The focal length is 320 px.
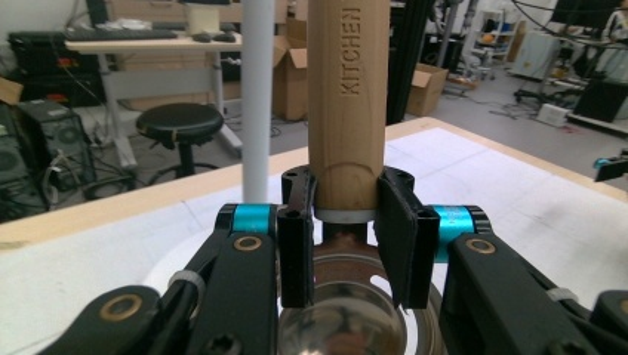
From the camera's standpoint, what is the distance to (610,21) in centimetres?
309.2

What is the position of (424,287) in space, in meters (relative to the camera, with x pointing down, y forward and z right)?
(0.027, 0.079, 0.027)

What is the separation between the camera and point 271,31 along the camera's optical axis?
18.9cm

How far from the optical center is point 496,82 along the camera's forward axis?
179.60 inches

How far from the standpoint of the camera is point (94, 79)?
223.7 cm

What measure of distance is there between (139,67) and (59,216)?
1623mm

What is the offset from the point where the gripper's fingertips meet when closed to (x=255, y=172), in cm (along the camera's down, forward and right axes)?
(-1.0, 11.3, -5.1)

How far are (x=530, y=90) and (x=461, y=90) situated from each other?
85.1 cm

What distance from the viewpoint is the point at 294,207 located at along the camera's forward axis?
0.259ft

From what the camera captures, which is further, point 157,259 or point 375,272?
point 157,259

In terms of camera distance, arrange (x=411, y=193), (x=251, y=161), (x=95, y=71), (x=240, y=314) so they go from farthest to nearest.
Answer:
(x=95, y=71) > (x=251, y=161) > (x=411, y=193) > (x=240, y=314)

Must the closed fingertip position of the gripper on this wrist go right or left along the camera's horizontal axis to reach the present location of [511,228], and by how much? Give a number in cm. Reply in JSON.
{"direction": "right", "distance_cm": 27.1}

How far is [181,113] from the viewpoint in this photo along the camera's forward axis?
124.6 cm

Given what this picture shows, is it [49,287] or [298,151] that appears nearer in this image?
[49,287]

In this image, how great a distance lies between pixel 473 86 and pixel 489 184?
3727mm

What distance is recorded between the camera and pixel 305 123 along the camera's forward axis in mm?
2424

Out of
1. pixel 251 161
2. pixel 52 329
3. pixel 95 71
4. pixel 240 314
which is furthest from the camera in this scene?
pixel 95 71

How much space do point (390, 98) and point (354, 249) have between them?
156.6cm

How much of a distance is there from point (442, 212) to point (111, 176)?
5.778 ft

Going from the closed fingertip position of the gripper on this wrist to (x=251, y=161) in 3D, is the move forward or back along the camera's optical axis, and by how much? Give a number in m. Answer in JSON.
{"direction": "forward", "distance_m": 0.109}

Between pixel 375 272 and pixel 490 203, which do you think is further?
pixel 490 203

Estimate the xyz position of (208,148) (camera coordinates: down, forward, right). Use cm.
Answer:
(-16.7, 192.0, -62.8)

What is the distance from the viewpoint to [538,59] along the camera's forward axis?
14.433 feet

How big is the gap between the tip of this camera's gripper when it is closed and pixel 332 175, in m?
0.02

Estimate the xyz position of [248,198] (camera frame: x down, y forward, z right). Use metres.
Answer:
(0.017, 0.236, -0.048)

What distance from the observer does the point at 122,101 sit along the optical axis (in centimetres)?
203.5

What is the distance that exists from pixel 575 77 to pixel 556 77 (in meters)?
0.25
